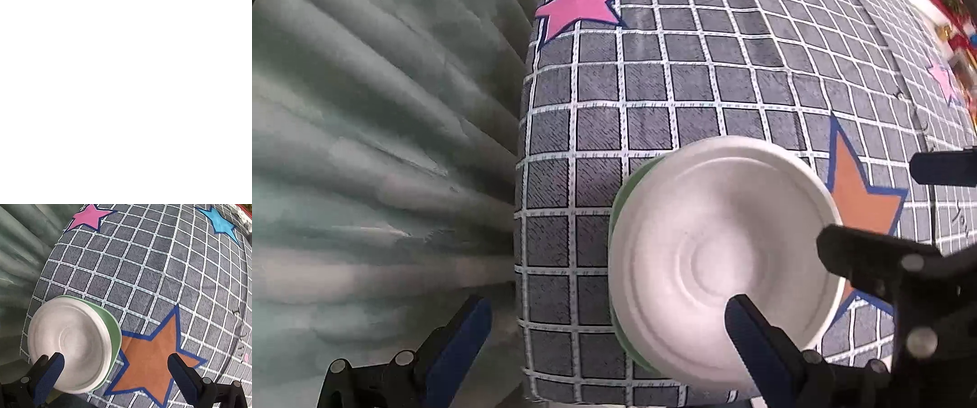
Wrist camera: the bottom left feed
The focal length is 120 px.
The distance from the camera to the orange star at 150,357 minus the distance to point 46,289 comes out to -3.5 cm.
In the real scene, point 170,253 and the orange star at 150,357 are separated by 20.5 cm, point to point.
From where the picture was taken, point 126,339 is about 21.4 cm away.
